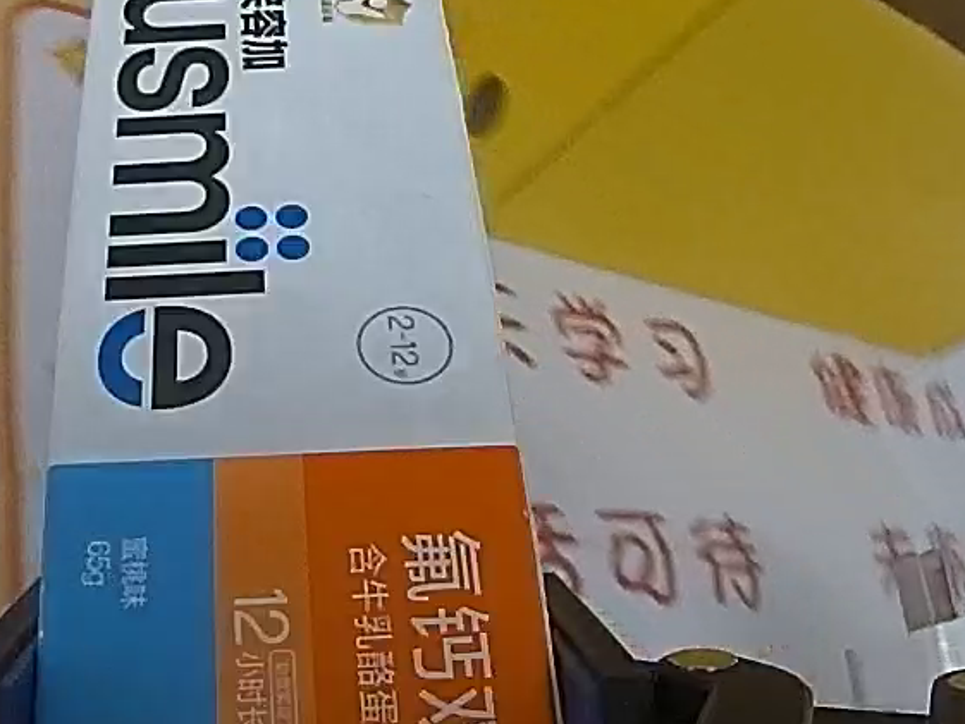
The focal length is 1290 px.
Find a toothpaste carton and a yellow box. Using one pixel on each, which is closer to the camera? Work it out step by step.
Toothpaste carton: pixel (289, 413), depth ~ 12.4 cm
Yellow box: pixel (754, 69), depth ~ 29.1 cm
Comparison: 12.4 < 29.1
Answer: toothpaste carton
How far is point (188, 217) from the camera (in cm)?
13.9
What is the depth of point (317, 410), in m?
0.124
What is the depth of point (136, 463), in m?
0.122
